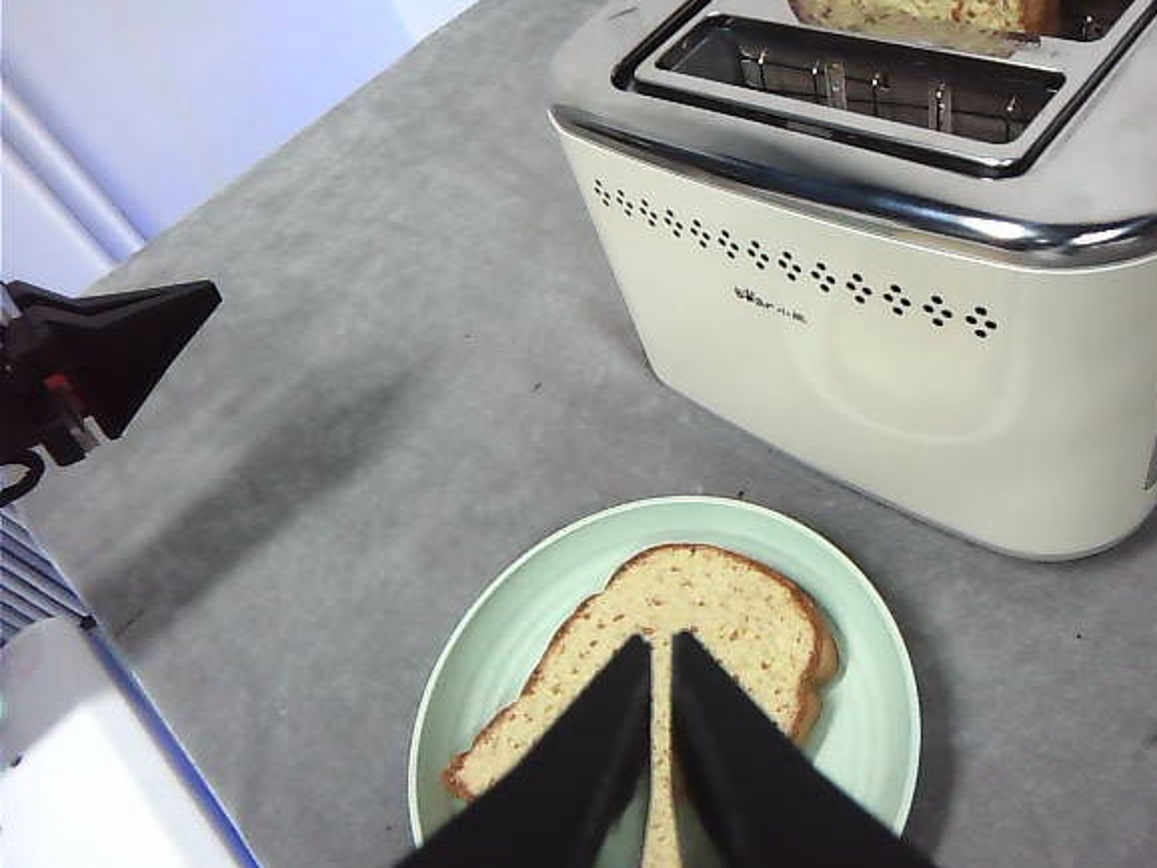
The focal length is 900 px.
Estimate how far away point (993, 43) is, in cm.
29.0
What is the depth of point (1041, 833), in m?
0.307
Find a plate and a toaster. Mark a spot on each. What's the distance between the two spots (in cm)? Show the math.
Plate: at (865, 741), depth ~ 33.9 cm
Toaster: at (949, 265), depth ~ 25.5 cm
Gap in the image plane ~ 16.2 cm
Depth gap = 33.9 - 25.5 = 8.4 cm
Straight-line distance = sqrt(gap in the image plane**2 + depth gap**2) = sqrt(16.2**2 + 8.4**2) = 18.2 cm
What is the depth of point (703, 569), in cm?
38.0
